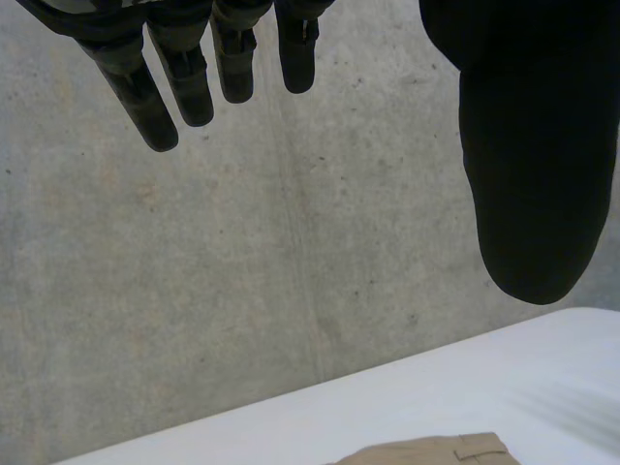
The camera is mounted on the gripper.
Between the shorts at <435, 449> and the surface at <53, 356>, the distance is fifty-nine centimetres.
Relative to the shorts at <435, 449>, the surface at <421, 399> is further back by eighteen centimetres.
The surface at <212, 265> lies at roughly sixty-eight centimetres from the camera.
Of the surface at <53, 356> and the surface at <414, 222>, the camera is farther from the surface at <414, 222>.
